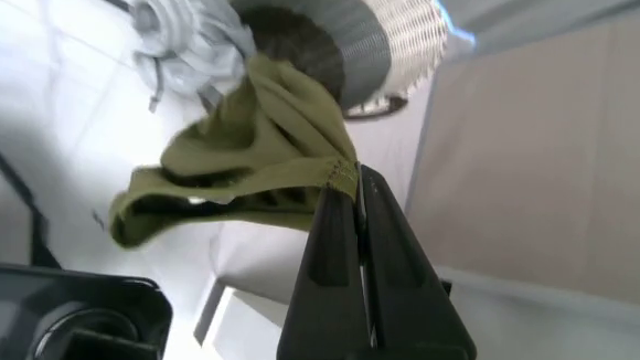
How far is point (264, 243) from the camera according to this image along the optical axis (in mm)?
1013

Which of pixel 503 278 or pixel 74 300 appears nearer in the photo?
pixel 74 300

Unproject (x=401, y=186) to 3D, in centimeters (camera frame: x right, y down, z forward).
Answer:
(29.3, 2.2, 128.8)

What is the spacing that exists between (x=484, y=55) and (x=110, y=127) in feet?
3.93

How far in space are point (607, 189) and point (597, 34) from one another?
0.47m

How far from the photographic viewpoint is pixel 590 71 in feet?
3.20

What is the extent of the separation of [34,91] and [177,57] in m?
0.48

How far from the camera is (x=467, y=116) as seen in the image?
48.16 inches

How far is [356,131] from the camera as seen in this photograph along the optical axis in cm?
119.9

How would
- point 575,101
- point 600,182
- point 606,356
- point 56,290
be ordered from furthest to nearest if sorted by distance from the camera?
1. point 575,101
2. point 600,182
3. point 606,356
4. point 56,290

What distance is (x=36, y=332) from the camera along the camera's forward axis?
0.34m

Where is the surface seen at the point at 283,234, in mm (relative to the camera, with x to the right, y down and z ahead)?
(-107, 160, 1044)

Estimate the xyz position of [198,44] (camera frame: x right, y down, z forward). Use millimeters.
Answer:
(-154, -171, 453)

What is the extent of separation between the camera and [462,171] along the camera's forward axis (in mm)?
1163

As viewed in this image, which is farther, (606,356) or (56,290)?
(606,356)

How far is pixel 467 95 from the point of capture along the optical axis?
1253mm

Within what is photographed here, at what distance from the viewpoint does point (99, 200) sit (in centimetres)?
80.9

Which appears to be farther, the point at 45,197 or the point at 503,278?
the point at 503,278

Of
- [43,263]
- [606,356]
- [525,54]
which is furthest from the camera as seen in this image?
[525,54]

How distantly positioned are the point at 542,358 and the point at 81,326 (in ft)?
3.10

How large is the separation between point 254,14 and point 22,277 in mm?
744

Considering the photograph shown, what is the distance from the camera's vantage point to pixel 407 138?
1.31 m

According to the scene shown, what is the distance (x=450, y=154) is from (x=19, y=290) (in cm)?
116.3
